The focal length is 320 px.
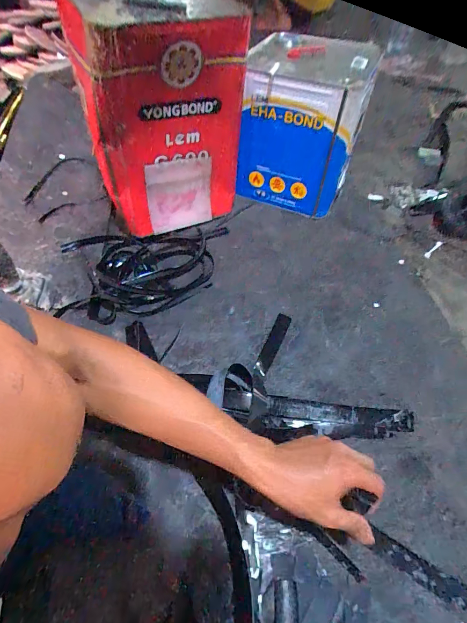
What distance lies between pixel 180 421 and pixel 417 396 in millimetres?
377

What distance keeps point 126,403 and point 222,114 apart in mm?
508

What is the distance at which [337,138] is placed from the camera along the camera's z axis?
0.587 meters

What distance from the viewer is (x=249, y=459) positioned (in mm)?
326

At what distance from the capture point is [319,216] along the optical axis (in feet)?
2.414

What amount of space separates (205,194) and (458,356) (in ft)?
1.842

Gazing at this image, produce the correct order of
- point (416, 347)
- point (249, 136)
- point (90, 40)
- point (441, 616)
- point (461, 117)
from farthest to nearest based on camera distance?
point (461, 117) → point (249, 136) → point (416, 347) → point (90, 40) → point (441, 616)

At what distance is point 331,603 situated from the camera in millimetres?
370

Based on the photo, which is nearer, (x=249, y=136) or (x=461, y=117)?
(x=249, y=136)

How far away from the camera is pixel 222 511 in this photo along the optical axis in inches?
17.29

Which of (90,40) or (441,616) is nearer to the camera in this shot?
(441,616)

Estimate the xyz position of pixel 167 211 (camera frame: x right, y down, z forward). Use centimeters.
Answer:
(-13.8, -20.8, 66.6)

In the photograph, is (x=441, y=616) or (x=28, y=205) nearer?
(x=441, y=616)

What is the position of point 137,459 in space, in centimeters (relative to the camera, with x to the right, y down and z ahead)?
(-14.0, 21.6, 46.7)

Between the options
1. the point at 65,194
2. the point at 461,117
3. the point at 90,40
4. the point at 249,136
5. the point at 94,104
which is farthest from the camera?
the point at 461,117

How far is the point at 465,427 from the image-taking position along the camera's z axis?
1.558 ft

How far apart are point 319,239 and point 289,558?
56.3 centimetres

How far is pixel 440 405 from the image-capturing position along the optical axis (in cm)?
48.8

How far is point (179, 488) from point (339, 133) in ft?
2.097

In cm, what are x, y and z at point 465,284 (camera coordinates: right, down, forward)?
(45.5, -5.3, 63.0)

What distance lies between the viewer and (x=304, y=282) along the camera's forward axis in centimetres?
63.7

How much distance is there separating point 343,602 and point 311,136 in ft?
2.306

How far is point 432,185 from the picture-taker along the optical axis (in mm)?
798
